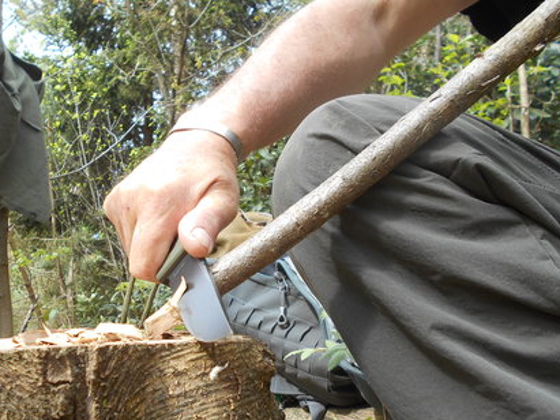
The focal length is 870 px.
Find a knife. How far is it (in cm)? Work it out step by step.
Pixel: (195, 295)
Opposite edges: (172, 247), (218, 338)
Size in the image = sqrt((218 - 172)^2 + (338 - 247)^2) = 102 px
Real size: about 8.3 cm
Distance = focal length * real size / size in the image = 870 * 8.3 / 102 = 70.8 cm
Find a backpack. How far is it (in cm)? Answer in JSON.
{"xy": [292, 337], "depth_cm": 121.2}
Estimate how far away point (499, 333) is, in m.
0.705
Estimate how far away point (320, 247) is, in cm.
78.4
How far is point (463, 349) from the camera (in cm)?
69.4
